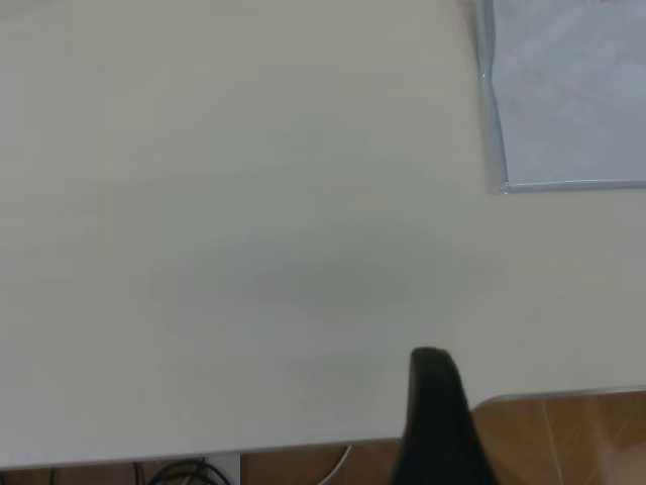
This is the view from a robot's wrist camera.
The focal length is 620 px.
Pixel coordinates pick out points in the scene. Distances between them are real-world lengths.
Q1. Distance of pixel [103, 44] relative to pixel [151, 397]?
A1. Just about 33.7 cm.

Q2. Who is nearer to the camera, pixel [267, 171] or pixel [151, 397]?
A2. Pixel [151, 397] is the nearer one.

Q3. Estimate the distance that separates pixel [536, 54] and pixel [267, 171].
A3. Around 27.7 cm.

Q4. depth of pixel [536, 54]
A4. The camera is 58.4 cm from pixel [536, 54].

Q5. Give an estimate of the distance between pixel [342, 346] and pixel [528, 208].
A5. roughly 19.6 cm

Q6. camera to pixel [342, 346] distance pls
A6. Roughly 46.9 cm.

